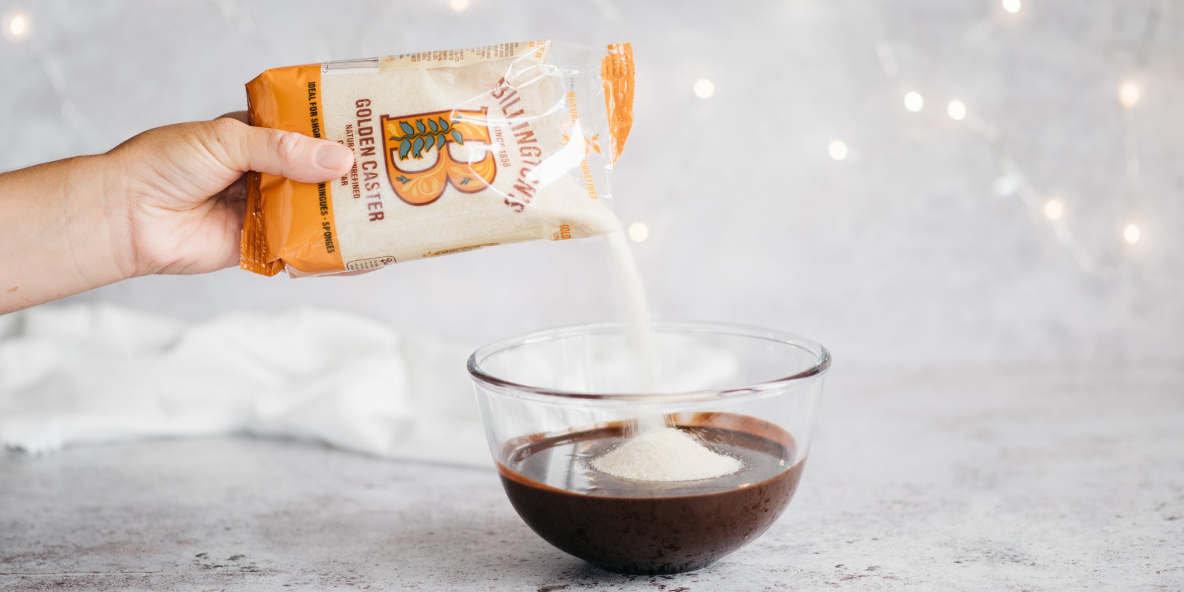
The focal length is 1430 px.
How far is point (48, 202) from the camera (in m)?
0.78
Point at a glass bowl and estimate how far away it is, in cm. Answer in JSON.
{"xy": [600, 411], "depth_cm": 70.0}
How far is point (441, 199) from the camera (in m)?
0.73
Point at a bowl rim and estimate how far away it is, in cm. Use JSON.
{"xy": [658, 328], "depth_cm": 80.1}
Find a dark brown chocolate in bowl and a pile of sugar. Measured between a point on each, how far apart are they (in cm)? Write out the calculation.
Dark brown chocolate in bowl: pixel (651, 506), depth ≈ 67.1 cm
Pile of sugar: pixel (664, 458), depth ≈ 69.1 cm
Difference across the image ≈ 2.1 cm
Depth difference = 69.1 - 67.1 = 2.0 cm
Distance = √(difference across the image² + depth difference²) = √(2.1² + 2.0²) = 2.9 cm
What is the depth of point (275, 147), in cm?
73.0
